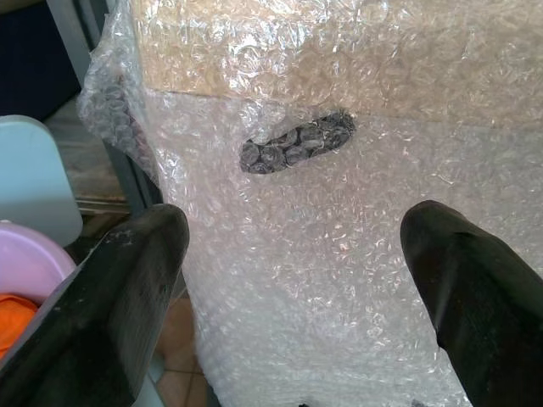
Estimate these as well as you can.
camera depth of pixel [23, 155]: 0.406 meters.
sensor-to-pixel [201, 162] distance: 0.171 meters.
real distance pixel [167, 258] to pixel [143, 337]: 0.021 meters.
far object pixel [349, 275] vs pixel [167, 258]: Pixel [349, 275].
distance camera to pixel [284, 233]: 0.186 meters.
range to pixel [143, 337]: 0.071 meters.
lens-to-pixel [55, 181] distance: 0.439 meters.
